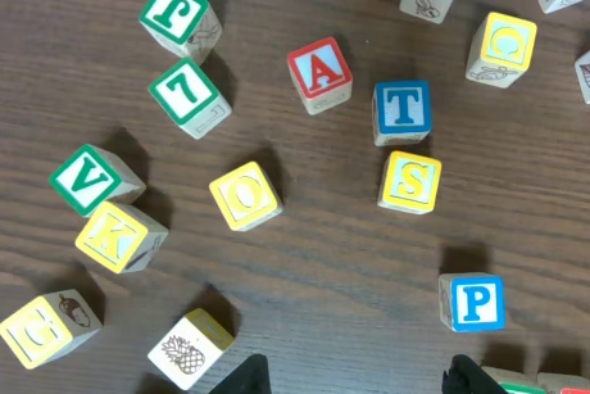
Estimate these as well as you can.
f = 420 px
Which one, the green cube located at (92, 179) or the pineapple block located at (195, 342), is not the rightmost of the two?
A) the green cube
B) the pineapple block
A)
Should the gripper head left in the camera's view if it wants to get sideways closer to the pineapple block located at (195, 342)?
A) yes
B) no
A)
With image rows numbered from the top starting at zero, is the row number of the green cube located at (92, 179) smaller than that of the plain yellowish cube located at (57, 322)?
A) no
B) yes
B)
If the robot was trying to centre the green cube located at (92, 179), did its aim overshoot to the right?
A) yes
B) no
A)
